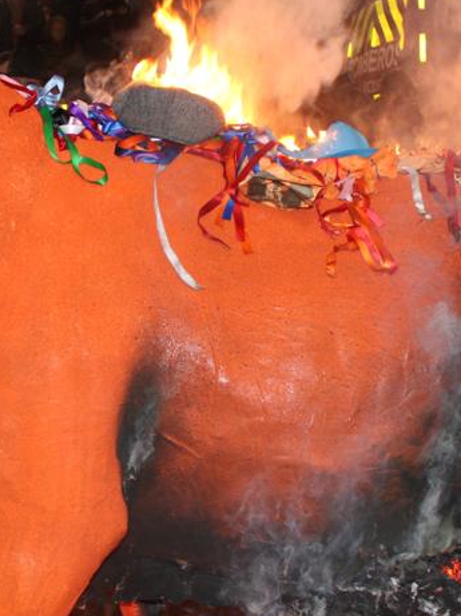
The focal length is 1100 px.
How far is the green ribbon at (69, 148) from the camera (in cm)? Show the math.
Edges: (38, 108), (103, 185)
True size ~ 25.3 cm
Size in pixels = sqrt((103 - 38)**2 + (185 - 108)**2) = 101 px
Distance = focal length * true size / size in pixels = 1100 * 25.3 / 101 = 275.5 cm
